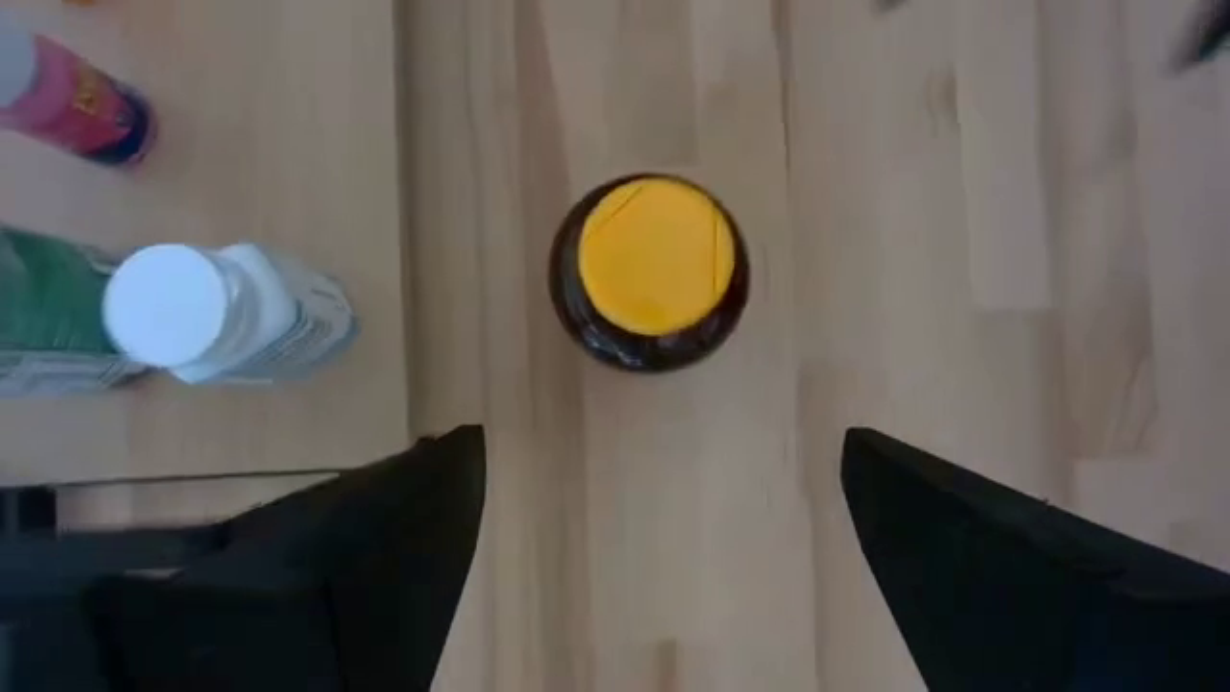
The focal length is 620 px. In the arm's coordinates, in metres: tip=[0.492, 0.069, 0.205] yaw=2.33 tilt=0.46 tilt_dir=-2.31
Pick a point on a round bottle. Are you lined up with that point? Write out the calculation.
Round bottle: pixel (646, 252)
Spot straight below the gripper: (656, 435)
Offset right in the picture ≈ -0.005 m
Offset up in the picture ≈ 0.057 m
Picture right, in the arm's axes = (cos(yaw), sin(yaw)) = (cos(2.33), sin(2.33)) = (-0.688, 0.725)
Picture up, in the arm's axes = (-sin(yaw), cos(yaw)) = (-0.725, -0.688)
Move = offset right · picture right + offset up · picture up = -0.005 · (-0.688, 0.725) + 0.057 · (-0.725, -0.688) = (-0.038, -0.043) m
Goal = tip + move = (0.492, 0.069) + (-0.038, -0.043) = (0.454, 0.026) m
Distance to move = √((-0.038)² + (-0.043)²) = 0.057 m
Lined up (within 0.02 m)? 0.057 ≥ 0.02, so no
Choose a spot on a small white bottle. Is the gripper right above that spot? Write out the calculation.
Small white bottle: pixel (223, 316)
Spot straight below the gripper: (656, 435)
Offset right in the picture ≈ -0.136 m
Offset up in the picture ≈ 0.040 m
Picture right, in the arm's axes = (cos(yaw), sin(yaw)) = (cos(2.33), sin(2.33)) = (-0.688, 0.725)
Picture up, in the arm's axes = (-sin(yaw), cos(yaw)) = (-0.725, -0.688)
Move = offset right · picture right + offset up · picture up = -0.136 · (-0.688, 0.725) + 0.040 · (-0.725, -0.688) = (0.065, -0.126) m
Goal = tip + move = (0.492, 0.069) + (0.065, -0.126) = (0.557, -0.057) m
Distance to move = √(0.065² + (-0.126)²) = 0.142 m
Lined up (within 0.02 m)? 0.142 ≥ 0.02, so no
